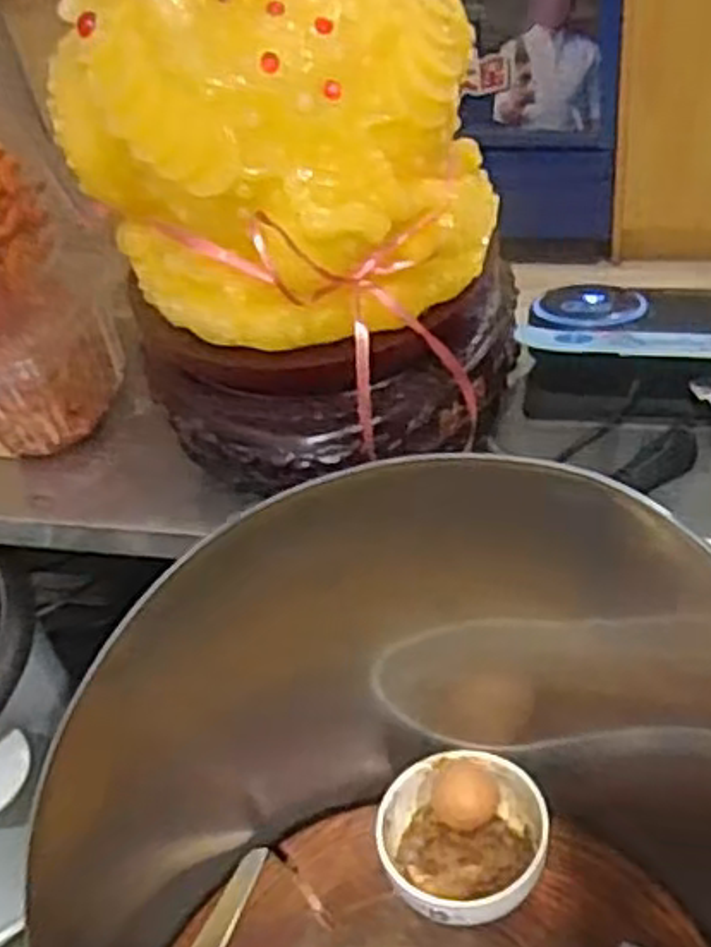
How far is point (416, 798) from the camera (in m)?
0.620
